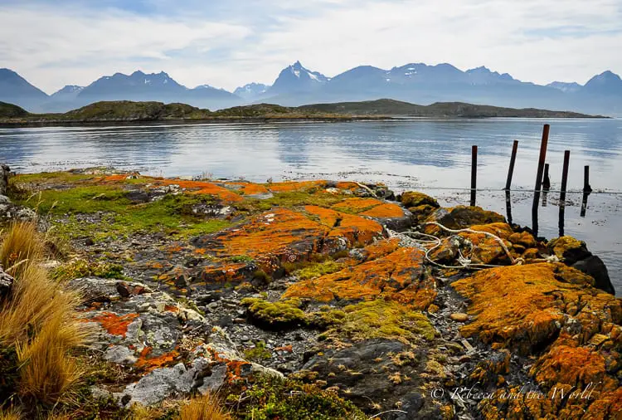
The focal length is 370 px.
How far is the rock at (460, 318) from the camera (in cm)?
732.4
